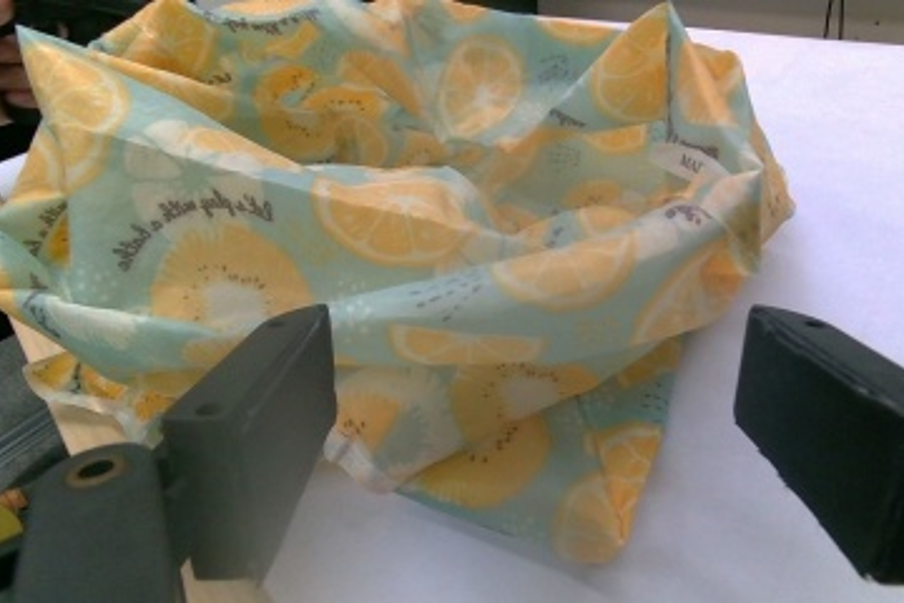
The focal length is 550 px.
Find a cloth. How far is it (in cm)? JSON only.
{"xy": [433, 252], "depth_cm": 16.1}
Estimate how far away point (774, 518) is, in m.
0.164
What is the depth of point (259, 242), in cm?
16.6
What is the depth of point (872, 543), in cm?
7.1
